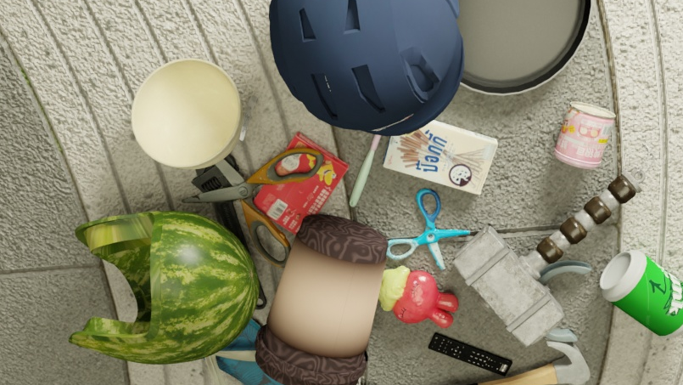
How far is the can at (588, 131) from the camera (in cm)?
108.2
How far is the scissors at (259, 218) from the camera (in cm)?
113.3
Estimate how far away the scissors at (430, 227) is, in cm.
117.9
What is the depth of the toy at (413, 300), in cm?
121.2
